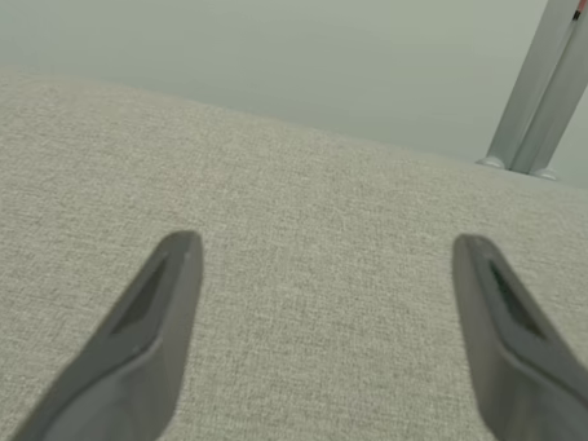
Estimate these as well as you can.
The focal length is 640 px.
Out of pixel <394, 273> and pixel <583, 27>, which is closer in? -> pixel <394, 273>
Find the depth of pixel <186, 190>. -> approx. 31.6 centimetres
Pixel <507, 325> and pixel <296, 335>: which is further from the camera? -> pixel <296, 335>
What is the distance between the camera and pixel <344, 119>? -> approx. 72.2 centimetres
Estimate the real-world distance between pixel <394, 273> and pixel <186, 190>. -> approx. 11.1 centimetres
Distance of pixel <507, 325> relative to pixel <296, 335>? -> approx. 16.8 centimetres
